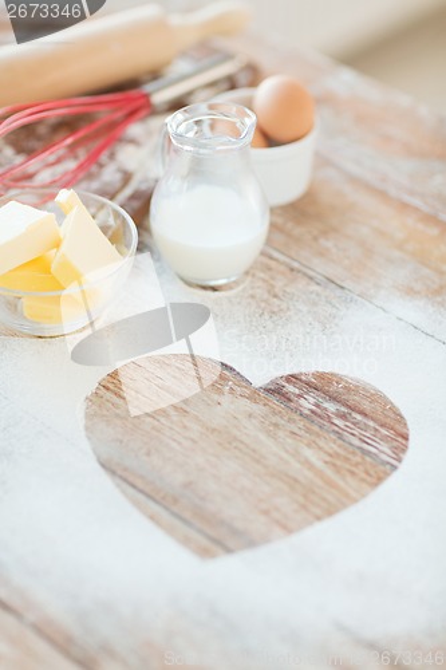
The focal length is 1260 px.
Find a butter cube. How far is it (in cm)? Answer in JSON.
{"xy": [82, 249], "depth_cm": 73.0}
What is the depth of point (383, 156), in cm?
92.0
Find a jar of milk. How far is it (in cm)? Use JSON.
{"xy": [209, 196], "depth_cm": 77.2}
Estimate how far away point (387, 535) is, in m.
0.664
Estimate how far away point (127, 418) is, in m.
0.712
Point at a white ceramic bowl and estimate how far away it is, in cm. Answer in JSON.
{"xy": [279, 160], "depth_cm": 83.9}
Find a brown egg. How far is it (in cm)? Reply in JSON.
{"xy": [284, 109], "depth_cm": 82.9}
